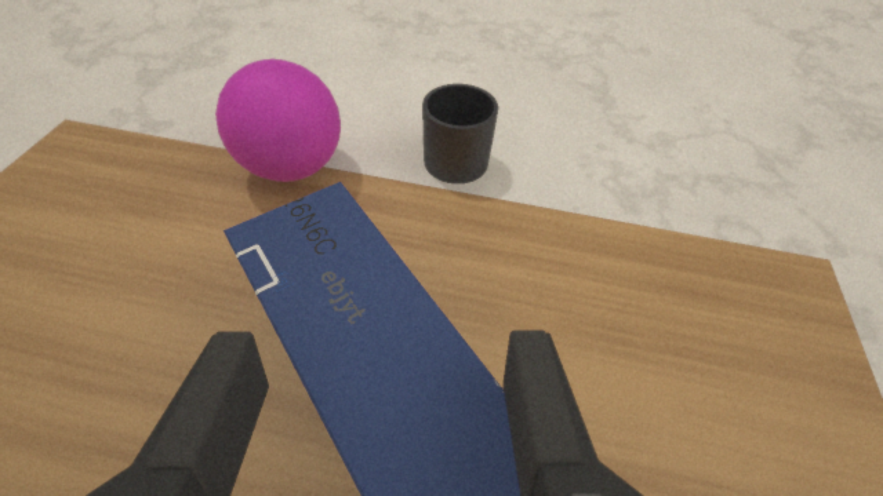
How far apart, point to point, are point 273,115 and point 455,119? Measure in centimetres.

9.7 centimeters

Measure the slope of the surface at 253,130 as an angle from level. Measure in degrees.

62 deg

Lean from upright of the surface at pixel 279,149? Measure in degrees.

12 deg

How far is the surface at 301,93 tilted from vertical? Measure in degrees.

51 deg

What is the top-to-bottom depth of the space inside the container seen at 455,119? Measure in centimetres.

3.3 centimeters

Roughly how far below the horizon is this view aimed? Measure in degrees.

52 deg

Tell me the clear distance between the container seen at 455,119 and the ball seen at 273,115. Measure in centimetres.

4.0 centimeters

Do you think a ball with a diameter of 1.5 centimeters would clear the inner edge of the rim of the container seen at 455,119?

yes

